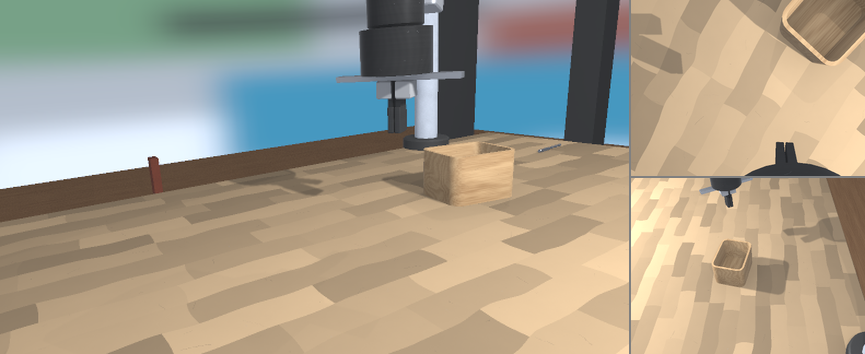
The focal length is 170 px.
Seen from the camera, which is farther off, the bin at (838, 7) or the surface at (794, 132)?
surface at (794, 132)
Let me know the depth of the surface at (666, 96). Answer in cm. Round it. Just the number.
25
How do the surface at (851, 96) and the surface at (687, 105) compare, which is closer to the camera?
surface at (851, 96)
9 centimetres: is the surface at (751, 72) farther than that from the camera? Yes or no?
Yes.
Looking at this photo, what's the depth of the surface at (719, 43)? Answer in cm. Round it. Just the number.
22
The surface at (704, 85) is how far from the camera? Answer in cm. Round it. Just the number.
24
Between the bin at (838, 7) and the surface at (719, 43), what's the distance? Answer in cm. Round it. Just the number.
16
